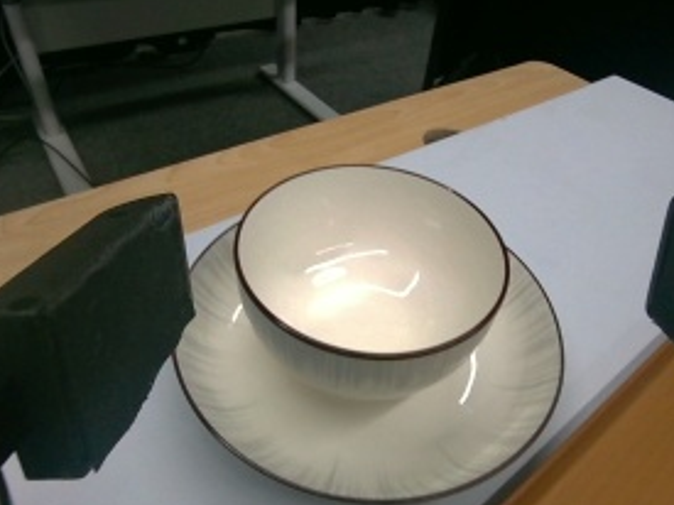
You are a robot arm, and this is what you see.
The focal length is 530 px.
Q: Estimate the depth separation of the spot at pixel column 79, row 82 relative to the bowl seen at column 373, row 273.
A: The spot at pixel column 79, row 82 is more remote from the camera than the bowl seen at column 373, row 273 by 1547 mm.
